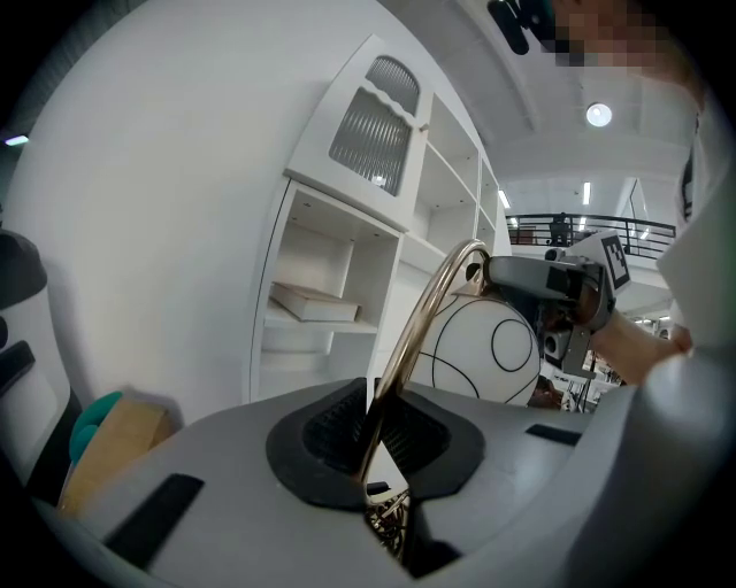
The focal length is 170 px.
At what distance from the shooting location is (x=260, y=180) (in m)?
0.23

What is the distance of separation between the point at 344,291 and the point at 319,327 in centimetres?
26.3

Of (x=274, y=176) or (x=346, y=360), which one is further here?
(x=346, y=360)

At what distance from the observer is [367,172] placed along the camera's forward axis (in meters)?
0.32

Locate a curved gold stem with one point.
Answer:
(420, 334)

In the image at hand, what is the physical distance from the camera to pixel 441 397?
0.08 meters

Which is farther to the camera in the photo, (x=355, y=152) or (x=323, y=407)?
(x=355, y=152)

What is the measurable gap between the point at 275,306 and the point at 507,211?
20.878 feet

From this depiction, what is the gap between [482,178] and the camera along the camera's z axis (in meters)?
0.77

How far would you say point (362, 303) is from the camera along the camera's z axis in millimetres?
478

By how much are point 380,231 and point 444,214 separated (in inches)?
21.40

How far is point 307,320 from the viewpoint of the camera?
0.32 meters

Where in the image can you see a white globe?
(495, 346)

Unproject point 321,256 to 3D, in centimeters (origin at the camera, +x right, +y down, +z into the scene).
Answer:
(-15.5, -11.8, 54.2)

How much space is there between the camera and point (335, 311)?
14.23 inches

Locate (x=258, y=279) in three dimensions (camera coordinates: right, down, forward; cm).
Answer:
(-17.9, -2.1, 25.1)

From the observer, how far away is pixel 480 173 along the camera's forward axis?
64.0 cm

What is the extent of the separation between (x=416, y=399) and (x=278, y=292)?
16.36 inches

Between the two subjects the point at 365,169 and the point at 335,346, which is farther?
the point at 335,346
